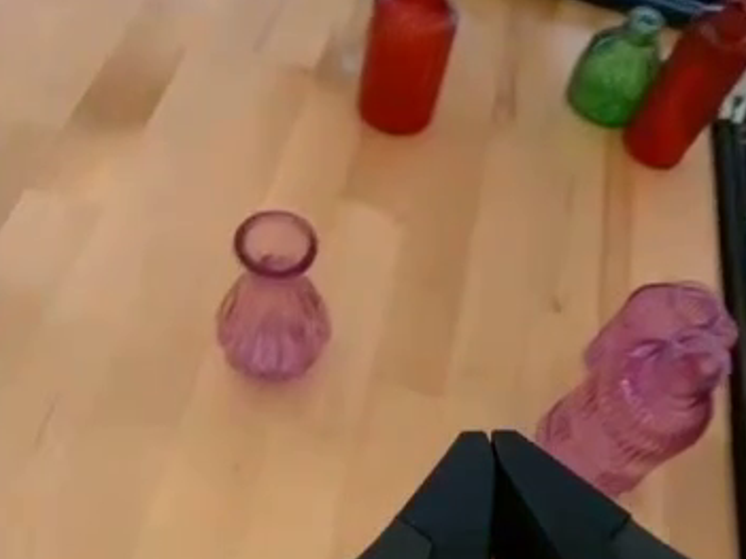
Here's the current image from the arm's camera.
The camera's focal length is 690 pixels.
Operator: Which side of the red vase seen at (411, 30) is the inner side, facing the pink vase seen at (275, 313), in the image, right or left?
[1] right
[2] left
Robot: 2
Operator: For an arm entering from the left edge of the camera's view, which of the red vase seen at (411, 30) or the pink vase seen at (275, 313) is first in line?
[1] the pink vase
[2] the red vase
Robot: 1
